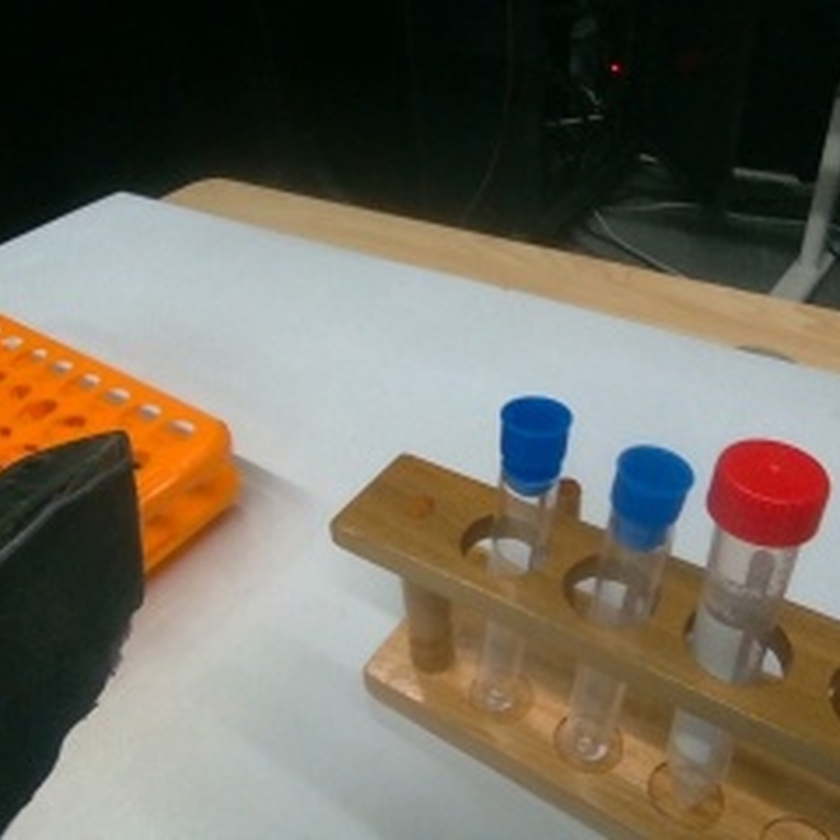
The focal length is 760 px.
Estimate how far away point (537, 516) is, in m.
0.184
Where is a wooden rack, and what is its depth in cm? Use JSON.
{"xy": [834, 778], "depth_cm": 14.9}
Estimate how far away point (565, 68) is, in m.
1.919
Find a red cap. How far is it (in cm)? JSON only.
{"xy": [768, 491], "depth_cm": 13.9}
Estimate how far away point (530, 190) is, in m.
1.712
